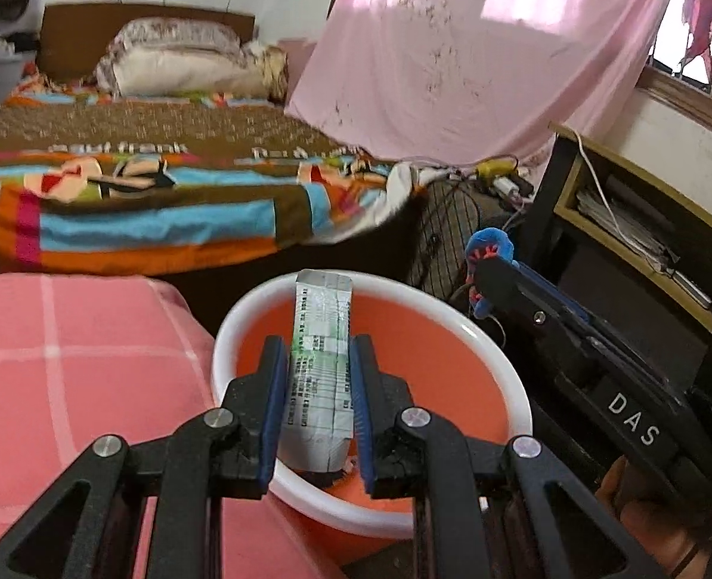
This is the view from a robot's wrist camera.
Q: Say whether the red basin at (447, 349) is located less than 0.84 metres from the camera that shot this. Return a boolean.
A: True
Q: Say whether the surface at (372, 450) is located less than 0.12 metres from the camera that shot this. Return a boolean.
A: True
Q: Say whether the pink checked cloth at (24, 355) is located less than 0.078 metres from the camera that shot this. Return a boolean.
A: False
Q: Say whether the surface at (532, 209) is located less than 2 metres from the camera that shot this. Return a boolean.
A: True
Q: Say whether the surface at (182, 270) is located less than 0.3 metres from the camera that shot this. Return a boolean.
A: False
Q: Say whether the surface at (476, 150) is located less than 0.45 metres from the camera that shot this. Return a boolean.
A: False
